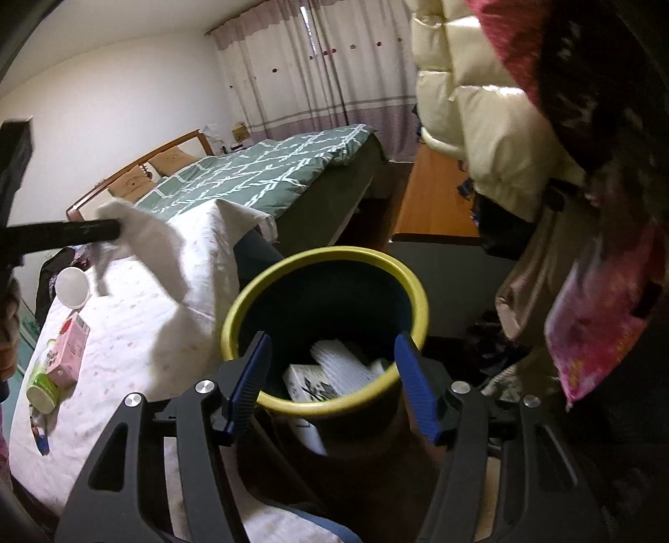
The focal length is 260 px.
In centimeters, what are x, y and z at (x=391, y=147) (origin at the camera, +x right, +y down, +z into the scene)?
(66.3, -141.5, 259.2)

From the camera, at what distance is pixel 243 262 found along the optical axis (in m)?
0.578

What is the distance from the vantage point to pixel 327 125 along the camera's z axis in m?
2.697

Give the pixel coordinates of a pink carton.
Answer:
(69, 349)

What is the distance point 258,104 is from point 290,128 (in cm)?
59.2

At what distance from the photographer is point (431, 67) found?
0.228 metres

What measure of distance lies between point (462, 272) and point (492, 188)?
394mm

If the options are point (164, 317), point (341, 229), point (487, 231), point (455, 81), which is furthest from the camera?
point (341, 229)

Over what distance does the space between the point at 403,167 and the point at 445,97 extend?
2.665m

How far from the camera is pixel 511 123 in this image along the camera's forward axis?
149 mm

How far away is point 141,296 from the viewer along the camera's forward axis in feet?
0.984

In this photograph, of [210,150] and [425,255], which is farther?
[210,150]

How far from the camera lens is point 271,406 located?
19.8 centimetres

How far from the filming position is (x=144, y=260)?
0.589ft

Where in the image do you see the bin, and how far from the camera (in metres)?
(326,267), 0.365 metres

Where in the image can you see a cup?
(74,287)

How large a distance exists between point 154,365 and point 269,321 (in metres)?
0.179

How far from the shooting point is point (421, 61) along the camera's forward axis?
23.8cm

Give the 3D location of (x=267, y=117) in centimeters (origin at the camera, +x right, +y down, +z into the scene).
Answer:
(-85.0, -203.1, 283.4)

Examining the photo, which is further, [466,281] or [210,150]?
[210,150]

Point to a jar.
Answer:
[42,389]
